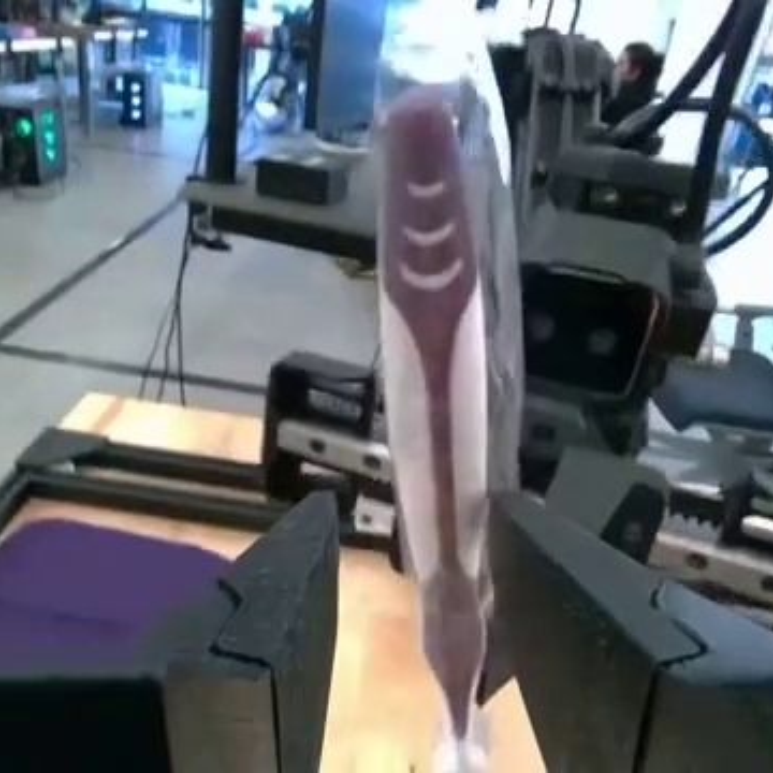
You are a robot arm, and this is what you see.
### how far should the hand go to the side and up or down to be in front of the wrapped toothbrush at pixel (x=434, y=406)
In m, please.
0.002 metres right, 0.022 metres up.

